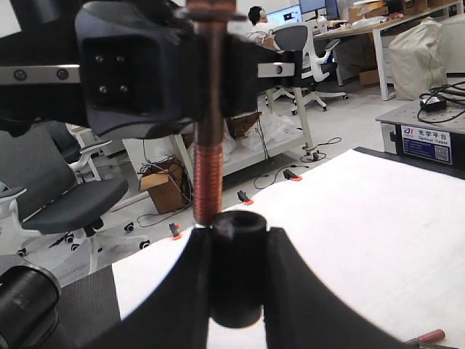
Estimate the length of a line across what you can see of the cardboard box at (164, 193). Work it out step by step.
Actual size: about 33.6 cm
Opposite edges: (158, 169), (169, 212)
Apparent size = sqrt((169 - 158)^2 + (212 - 169)^2) = 44 px
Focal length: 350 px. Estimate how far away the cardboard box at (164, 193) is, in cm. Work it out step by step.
Depth = focal length * actual size / apparent size = 350 * 33.6 / 44 = 267.3 cm
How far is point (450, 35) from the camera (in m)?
3.399
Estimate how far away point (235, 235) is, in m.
0.101
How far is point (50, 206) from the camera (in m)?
2.238
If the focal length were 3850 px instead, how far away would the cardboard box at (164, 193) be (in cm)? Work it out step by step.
Depth = focal length * actual size / apparent size = 3850 * 33.6 / 44 = 2940.0 cm
